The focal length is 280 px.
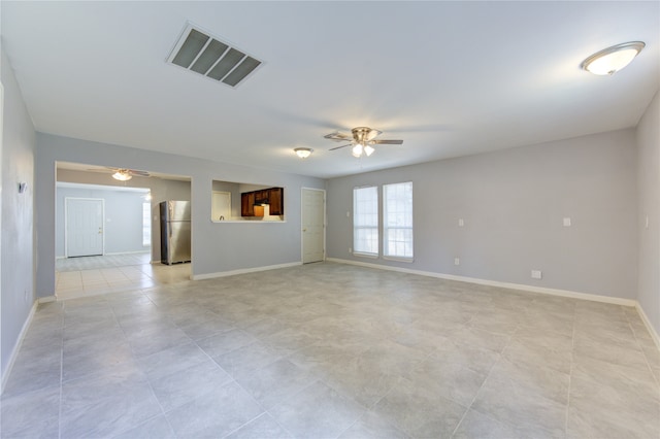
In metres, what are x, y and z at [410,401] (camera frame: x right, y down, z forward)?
(0.54, 1.20, 1.83)

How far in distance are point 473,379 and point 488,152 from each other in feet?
13.9

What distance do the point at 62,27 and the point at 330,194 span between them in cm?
646

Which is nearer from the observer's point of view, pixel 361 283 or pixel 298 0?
pixel 298 0

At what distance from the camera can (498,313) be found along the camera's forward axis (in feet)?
11.5

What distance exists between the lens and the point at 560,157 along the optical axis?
4312 millimetres

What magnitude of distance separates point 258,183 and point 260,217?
242 cm

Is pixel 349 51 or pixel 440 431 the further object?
pixel 349 51

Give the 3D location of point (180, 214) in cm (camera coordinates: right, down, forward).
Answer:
(-430, -13, 797)

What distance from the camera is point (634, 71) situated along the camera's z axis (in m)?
2.35

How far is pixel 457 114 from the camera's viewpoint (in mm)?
3281

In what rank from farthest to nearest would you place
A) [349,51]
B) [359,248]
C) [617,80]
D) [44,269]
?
1. [359,248]
2. [44,269]
3. [617,80]
4. [349,51]

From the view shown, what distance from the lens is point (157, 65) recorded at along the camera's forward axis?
2240mm

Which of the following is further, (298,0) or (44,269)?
(44,269)

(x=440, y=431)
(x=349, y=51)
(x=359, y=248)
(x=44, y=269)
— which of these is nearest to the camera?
(x=440, y=431)

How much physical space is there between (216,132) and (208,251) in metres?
2.75

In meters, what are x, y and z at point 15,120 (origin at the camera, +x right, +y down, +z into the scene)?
(-2.88, -0.91, 2.53)

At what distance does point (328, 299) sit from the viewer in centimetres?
419

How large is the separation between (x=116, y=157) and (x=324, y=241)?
204 inches

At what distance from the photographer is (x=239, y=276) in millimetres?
5855

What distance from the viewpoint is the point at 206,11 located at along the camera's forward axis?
1669 mm

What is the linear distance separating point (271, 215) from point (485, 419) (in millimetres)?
7158

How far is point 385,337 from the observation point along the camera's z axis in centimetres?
281
